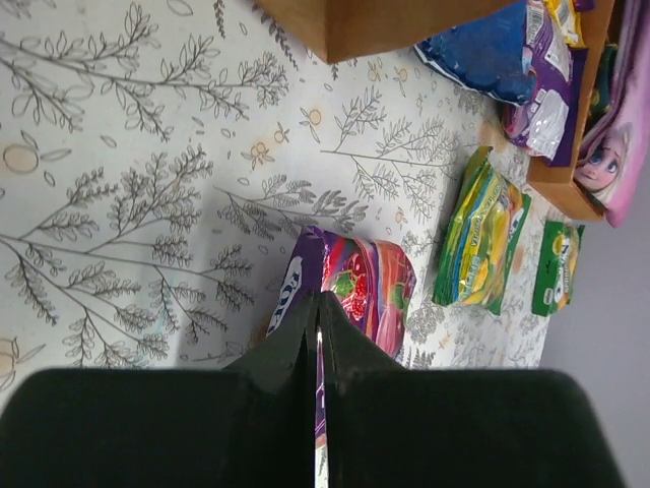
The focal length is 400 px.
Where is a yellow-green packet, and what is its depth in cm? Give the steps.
Position in the image: (482, 245)
Edge pixels: (463, 303), (500, 175)
Size in the image = √((500 - 463)² + (303 - 175)²) = 133 px
Physical size ≈ 11.5 cm
Depth = focal length × physical size / size in the image = 400 × 11.5 / 133 = 34.6 cm
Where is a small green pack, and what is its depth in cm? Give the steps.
Position in the image: (556, 268)
Edge pixels: (549, 315), (564, 223)
Size in the image = √((564 - 549)² + (315 - 223)²) = 93 px
Physical size ≈ 13.7 cm
Depth = focal length × physical size / size in the image = 400 × 13.7 / 93 = 58.9 cm
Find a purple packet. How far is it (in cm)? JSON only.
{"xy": [361, 290], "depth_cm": 21.3}
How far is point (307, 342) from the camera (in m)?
0.097
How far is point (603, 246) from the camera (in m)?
0.677
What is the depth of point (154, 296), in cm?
16.7
